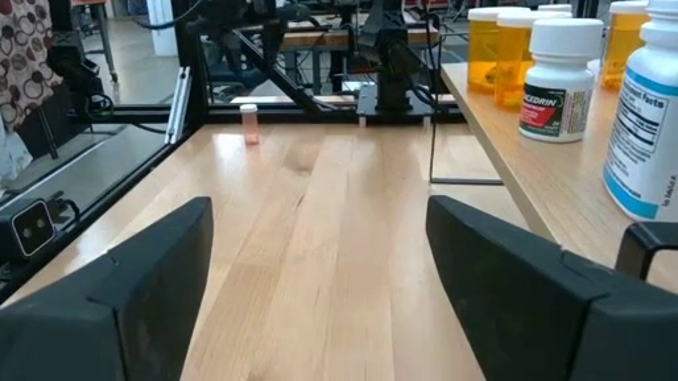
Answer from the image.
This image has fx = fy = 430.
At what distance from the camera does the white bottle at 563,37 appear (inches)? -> about 9.0 in
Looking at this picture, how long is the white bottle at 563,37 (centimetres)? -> about 6.8 cm
